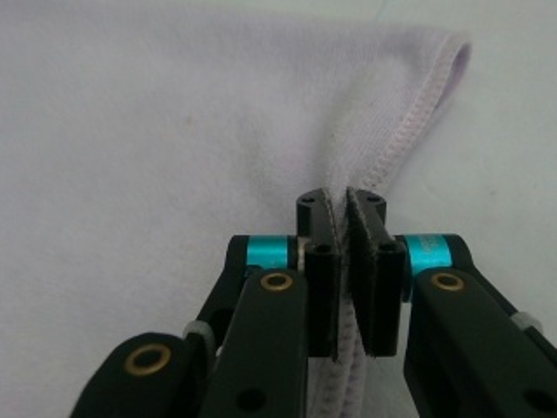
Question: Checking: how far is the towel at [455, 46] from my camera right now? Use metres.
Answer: 0.144 m

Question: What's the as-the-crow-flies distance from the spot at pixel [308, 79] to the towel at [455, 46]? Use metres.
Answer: 0.060 m

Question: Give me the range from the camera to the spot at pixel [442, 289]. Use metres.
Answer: 0.066 m

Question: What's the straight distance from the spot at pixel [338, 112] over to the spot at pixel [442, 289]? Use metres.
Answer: 0.098 m

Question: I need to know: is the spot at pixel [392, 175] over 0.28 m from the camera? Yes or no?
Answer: No

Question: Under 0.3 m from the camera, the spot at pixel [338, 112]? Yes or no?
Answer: Yes

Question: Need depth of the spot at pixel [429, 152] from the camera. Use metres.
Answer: 0.133 m

